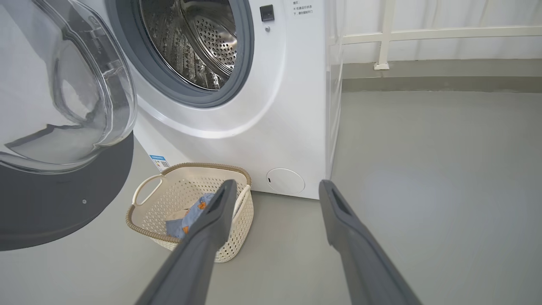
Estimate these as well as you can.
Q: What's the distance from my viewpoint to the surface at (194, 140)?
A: The depth is 21.7 inches.
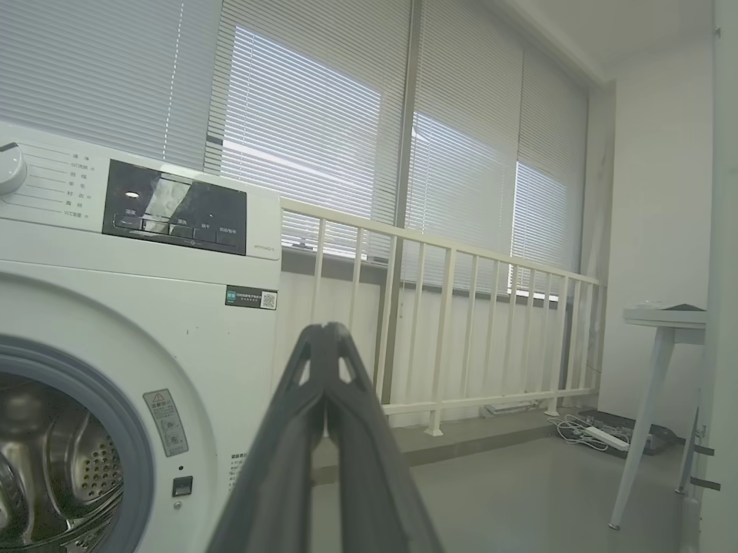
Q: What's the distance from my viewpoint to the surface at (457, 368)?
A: The depth is 71.1 inches.
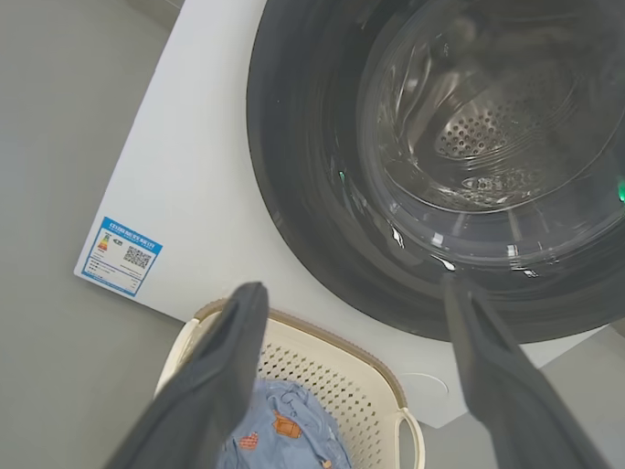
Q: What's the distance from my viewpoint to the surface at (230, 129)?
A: The depth is 16.2 inches.
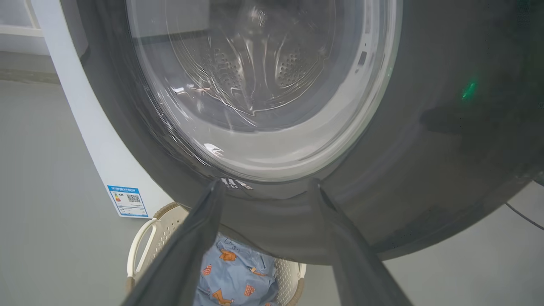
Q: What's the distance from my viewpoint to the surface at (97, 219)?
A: The depth is 19.6 inches.
